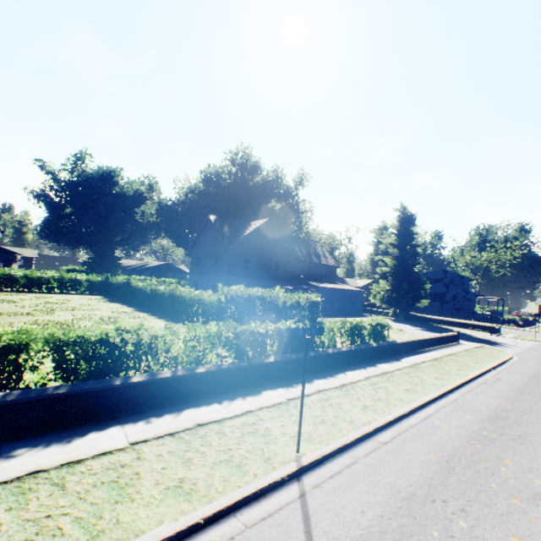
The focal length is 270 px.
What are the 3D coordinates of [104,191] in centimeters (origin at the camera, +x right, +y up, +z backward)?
(-3594, 1710, -5853)

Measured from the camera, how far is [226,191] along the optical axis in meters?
50.9

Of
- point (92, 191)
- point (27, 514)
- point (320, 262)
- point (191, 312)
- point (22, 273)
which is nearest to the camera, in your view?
point (27, 514)

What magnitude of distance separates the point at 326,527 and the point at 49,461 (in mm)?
4434

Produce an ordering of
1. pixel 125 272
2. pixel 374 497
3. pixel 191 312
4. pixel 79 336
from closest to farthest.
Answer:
pixel 374 497, pixel 79 336, pixel 191 312, pixel 125 272

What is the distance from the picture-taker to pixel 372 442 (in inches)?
236

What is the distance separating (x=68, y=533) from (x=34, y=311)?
19.7 m

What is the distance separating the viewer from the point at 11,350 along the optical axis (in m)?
5.44

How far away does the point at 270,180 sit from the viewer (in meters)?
53.7

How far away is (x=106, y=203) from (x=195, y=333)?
208 feet

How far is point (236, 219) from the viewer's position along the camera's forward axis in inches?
1902

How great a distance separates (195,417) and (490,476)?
6.04 metres

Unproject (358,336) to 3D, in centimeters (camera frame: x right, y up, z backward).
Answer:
(437, -324, -1339)

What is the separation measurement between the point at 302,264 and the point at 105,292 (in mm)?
25679

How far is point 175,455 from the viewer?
4797 millimetres

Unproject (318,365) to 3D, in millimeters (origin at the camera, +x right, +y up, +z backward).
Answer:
(1833, -3650, -10383)

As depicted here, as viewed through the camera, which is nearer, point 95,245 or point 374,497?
point 374,497

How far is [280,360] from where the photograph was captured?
9078 mm

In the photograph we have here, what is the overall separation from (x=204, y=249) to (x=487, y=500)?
34.1m

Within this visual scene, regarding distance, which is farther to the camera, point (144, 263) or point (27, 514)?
point (144, 263)

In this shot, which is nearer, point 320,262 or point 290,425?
point 290,425

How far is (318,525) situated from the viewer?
3.78 meters

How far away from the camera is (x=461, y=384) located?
1055 centimetres
